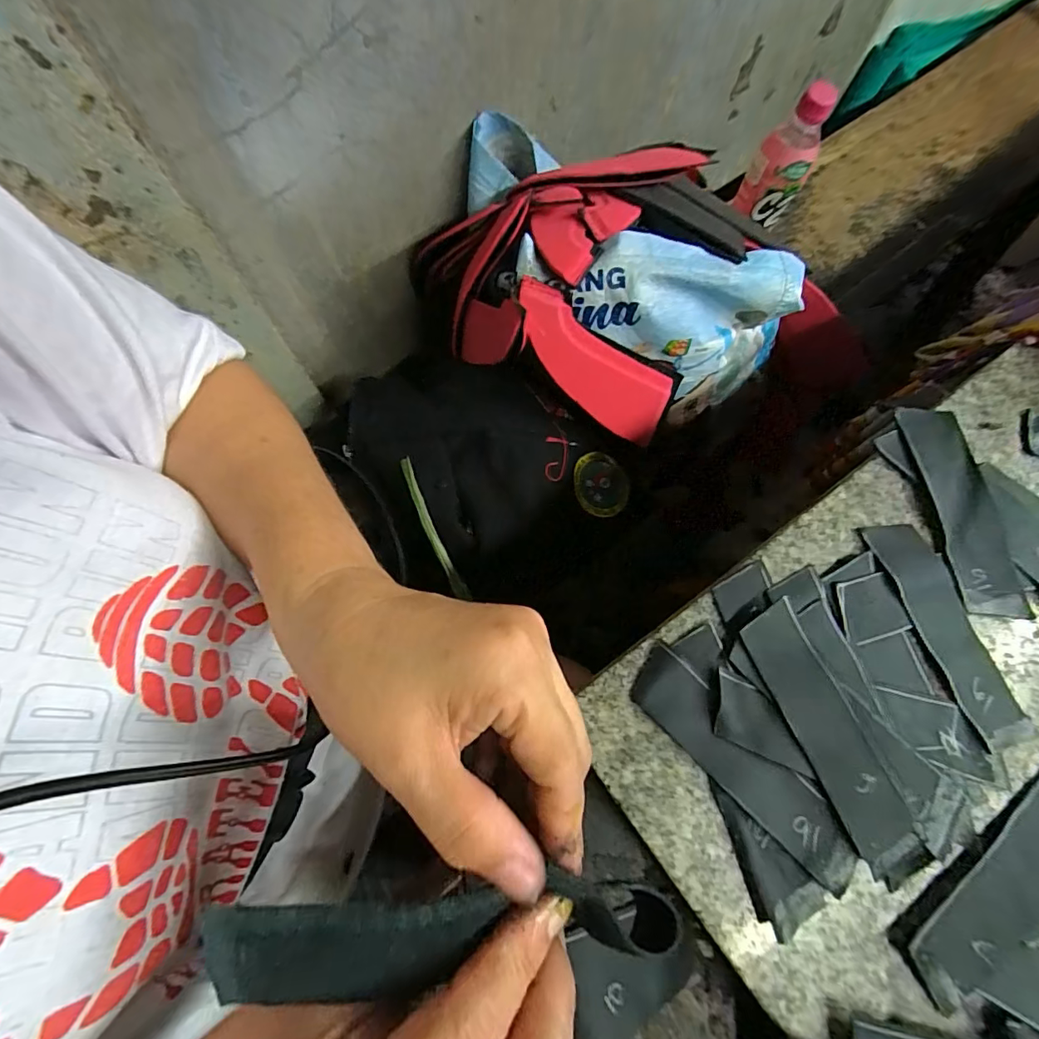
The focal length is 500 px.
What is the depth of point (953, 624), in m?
0.249
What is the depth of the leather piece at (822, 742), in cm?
22.8
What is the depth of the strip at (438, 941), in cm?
15.2
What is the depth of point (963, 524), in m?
0.265
